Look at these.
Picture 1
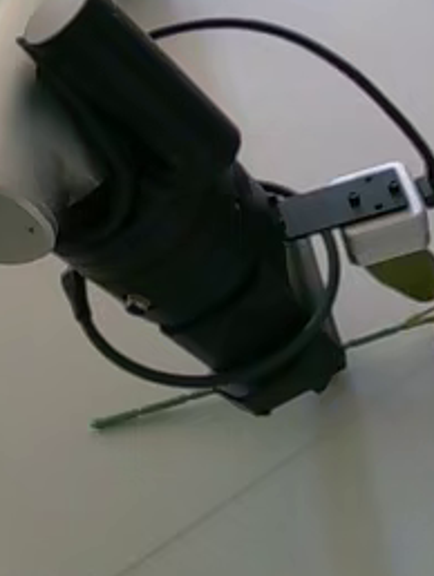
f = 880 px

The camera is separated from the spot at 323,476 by 49.0 centimeters.
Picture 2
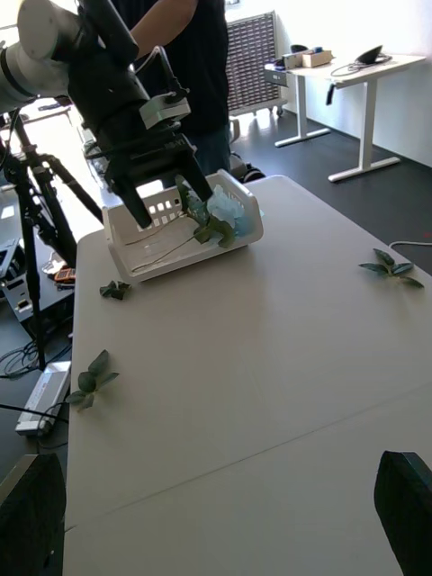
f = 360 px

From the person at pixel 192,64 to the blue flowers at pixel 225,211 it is 67.8 centimeters.
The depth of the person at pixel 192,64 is 116.7 centimeters.
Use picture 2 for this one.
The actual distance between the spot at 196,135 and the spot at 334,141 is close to 249.6 centimeters.
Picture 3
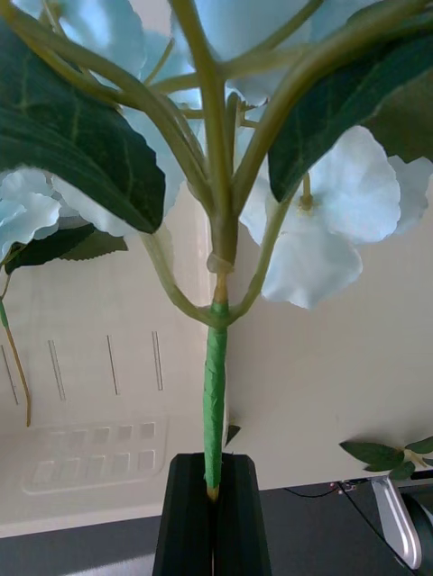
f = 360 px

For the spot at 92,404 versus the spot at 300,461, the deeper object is the spot at 300,461.
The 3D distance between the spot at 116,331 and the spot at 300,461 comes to 30.8 centimeters.
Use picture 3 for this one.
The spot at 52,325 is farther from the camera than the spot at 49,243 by 6.3 centimeters.
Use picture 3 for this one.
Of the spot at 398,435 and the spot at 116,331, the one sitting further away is the spot at 398,435.
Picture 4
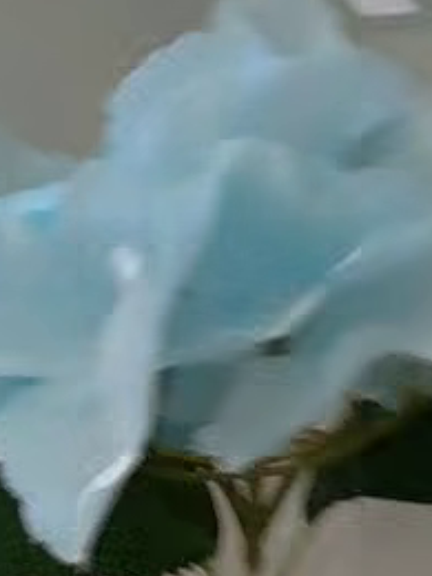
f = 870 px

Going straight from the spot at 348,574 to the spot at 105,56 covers 15.0 centimeters.
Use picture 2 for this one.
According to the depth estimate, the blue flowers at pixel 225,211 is 81.5 centimeters from the camera.
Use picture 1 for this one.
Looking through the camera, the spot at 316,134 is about 63.3 centimeters away.
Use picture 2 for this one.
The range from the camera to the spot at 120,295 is 82.9 centimeters.
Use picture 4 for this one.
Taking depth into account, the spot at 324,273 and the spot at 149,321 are 2.5 centimeters apart.
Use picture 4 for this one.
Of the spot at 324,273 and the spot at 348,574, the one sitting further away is the spot at 348,574.
